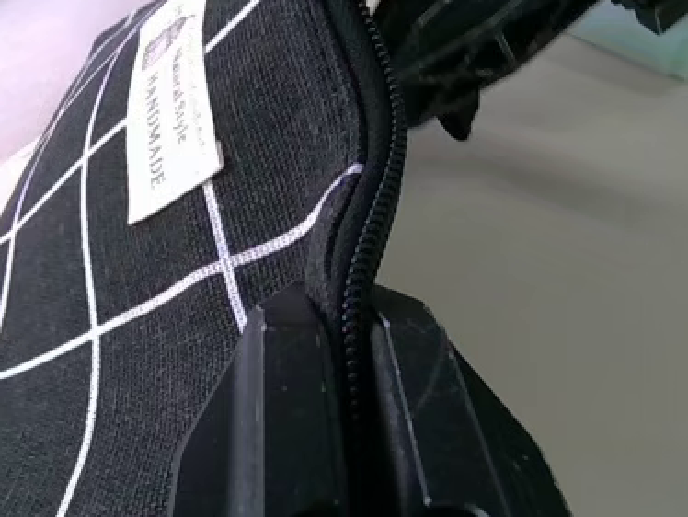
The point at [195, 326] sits 4.6 in from the camera.
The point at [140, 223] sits 5.4 in from the camera.
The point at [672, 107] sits 8.8 in from the camera.
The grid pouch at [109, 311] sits 5.2 in from the camera.
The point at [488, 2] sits 5.5 in from the camera.
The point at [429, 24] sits 5.7 in from the camera.
